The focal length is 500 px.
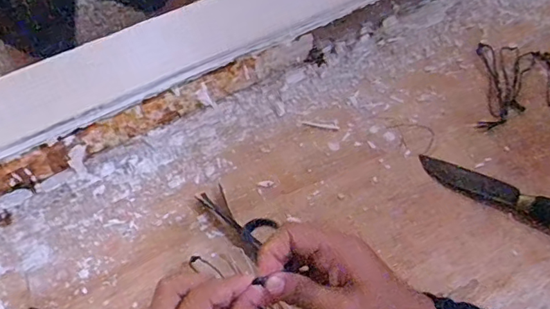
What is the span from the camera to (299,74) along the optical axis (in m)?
0.630

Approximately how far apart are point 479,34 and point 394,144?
0.229m

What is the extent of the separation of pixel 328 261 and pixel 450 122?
321 mm

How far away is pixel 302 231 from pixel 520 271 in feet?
0.803

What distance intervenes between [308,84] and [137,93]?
20.4 centimetres

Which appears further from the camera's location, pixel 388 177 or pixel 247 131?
pixel 247 131

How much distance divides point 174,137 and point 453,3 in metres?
0.435

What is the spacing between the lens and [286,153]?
54.8cm

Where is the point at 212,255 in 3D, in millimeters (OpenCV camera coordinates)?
(-59, 97, 475)

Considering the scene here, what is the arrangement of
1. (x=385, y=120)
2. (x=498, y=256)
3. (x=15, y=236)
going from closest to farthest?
(x=498, y=256)
(x=15, y=236)
(x=385, y=120)

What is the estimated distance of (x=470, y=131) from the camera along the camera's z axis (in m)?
0.553

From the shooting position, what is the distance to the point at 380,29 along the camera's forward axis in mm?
669

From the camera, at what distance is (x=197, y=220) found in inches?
19.78

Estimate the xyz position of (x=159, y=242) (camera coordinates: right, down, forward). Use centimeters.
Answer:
(-11.3, 8.6, 48.9)

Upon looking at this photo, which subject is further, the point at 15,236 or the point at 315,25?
the point at 315,25

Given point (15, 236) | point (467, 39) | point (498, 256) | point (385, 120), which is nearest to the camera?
point (498, 256)

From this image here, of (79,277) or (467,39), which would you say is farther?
(467,39)

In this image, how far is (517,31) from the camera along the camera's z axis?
65.8 cm

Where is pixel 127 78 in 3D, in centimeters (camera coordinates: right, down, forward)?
(-19.0, -9.8, 66.1)

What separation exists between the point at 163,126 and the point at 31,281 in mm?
213

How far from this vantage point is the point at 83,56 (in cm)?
63.9

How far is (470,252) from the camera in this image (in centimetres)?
45.3

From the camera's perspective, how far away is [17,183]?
20.71 inches
